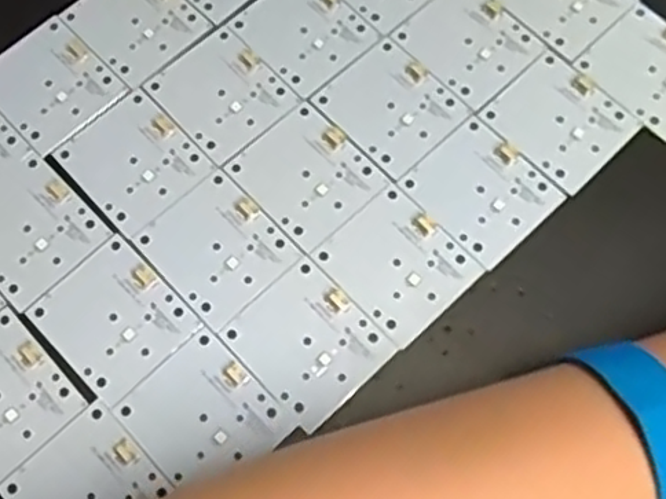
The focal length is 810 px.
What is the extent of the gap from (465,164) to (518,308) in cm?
5.7

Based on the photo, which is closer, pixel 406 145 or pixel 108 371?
pixel 108 371

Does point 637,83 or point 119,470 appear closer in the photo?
point 119,470

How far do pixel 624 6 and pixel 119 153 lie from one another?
21.3 cm

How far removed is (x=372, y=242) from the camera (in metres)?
0.301

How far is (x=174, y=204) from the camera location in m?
0.296

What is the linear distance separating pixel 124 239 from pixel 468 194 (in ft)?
0.423

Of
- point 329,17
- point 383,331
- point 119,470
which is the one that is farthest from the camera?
point 329,17

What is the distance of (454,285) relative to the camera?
0.301 m

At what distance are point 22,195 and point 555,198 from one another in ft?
0.649

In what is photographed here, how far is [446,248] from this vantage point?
305mm

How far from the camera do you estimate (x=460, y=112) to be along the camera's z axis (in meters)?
0.325

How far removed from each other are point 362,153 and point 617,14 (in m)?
0.123

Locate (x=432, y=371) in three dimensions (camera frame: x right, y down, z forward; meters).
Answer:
(0.034, 0.042, 0.293)

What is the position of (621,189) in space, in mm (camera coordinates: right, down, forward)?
(107, -23, 323)

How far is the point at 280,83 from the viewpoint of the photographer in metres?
0.317

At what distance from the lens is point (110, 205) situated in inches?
11.53

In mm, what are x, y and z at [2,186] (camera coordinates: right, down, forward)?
(-123, -23, 289)

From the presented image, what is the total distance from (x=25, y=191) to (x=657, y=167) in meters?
0.239

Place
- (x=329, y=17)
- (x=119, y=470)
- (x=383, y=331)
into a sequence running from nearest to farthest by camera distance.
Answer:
(x=119, y=470)
(x=383, y=331)
(x=329, y=17)

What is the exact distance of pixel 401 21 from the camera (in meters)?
0.334

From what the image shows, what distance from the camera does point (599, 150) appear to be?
32.5 cm
